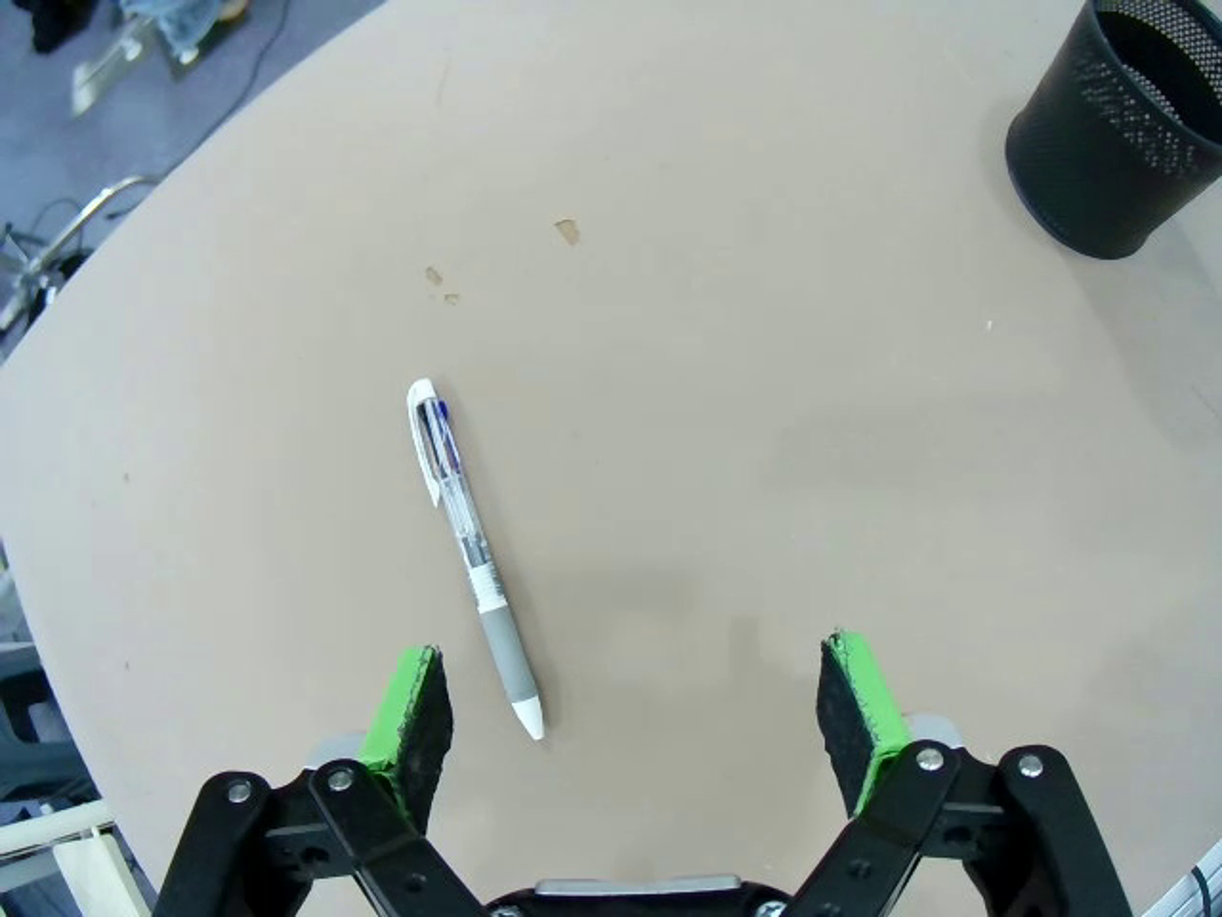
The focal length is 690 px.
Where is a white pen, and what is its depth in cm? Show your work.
Pixel: (474, 554)
Edges: (416, 383), (529, 734)
Apparent span = √((529 − 416)² + (734 − 383)²) = 369 px
Actual span ≈ 13.8 cm
Depth = focal length × actual span ÷ apparent span = 690 × 13.8 ÷ 369 = 25.8 cm
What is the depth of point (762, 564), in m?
0.239
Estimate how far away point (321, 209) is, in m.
0.281
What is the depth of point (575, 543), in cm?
24.9
